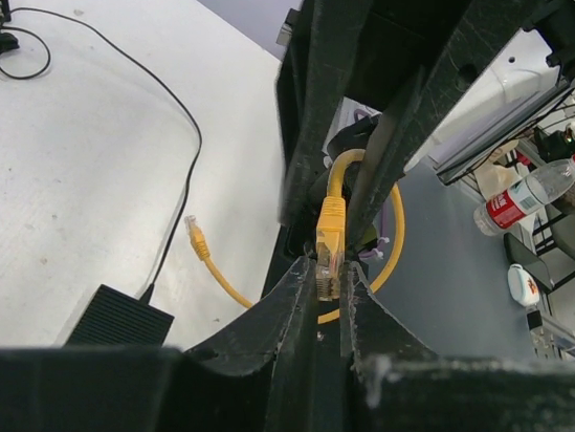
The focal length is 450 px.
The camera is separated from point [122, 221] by 0.454 m.
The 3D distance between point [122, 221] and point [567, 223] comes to 2.279 m.
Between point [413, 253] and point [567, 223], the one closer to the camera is point [413, 253].
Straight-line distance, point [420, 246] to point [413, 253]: 0.026 m.
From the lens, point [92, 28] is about 0.550 m away.
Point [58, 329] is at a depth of 0.379 m.
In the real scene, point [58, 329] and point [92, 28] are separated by 0.351 m, point to point.
